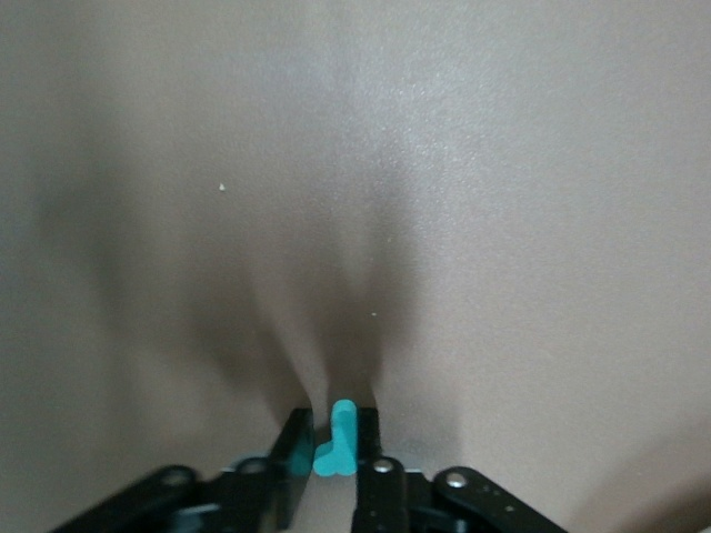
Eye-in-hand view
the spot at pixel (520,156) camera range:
14 cm
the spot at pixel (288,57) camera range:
14 cm
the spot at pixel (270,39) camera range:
13 cm
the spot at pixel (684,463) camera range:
16 cm
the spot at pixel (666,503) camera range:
16 cm
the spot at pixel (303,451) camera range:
15 cm
